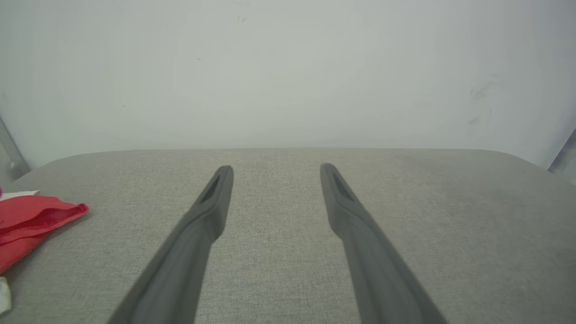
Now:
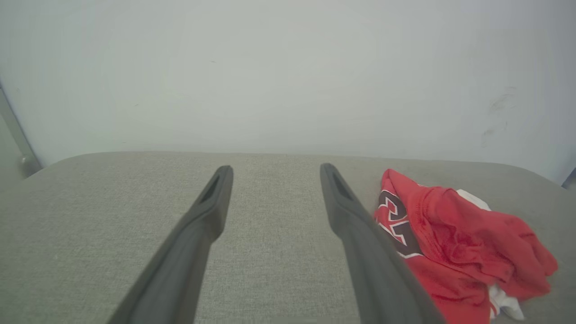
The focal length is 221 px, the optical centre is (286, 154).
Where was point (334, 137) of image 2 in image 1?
[323, 130]
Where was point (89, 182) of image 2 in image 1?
[78, 180]
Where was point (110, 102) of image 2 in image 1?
[98, 103]
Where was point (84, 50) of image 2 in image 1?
[70, 51]
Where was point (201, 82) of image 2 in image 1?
[188, 79]
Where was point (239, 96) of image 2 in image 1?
[227, 92]
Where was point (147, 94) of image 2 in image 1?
[135, 93]
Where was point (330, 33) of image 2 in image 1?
[314, 27]
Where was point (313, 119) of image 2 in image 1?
[302, 113]
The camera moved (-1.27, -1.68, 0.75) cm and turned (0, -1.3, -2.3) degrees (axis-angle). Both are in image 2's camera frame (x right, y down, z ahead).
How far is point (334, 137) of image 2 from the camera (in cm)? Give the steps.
Same point in image 1: (323, 130)
Lens distortion: small
Without the rotation = (323, 130) rotated by (0, 1.3, 2.3) degrees = (329, 132)
Disparity in x = 329 - 334 = -5 px, too small to triangulate
Depth by eye ~ 66.6 cm
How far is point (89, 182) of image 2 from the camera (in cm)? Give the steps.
Same point in image 1: (78, 180)
Lens distortion: too large to triangulate
Depth by eye ~ 34.5 cm
